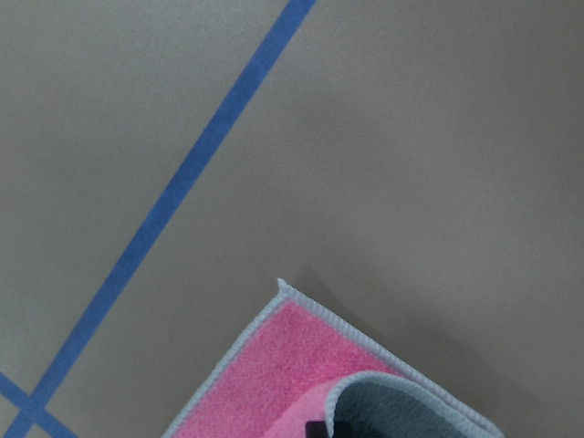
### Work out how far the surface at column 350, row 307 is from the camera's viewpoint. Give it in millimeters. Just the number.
191

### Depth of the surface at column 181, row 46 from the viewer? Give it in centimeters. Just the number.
19.3

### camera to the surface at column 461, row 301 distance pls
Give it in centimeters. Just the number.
18.3

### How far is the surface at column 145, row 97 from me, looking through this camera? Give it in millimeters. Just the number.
198

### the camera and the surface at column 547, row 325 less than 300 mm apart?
yep

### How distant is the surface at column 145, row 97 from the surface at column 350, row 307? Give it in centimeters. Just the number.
13.6

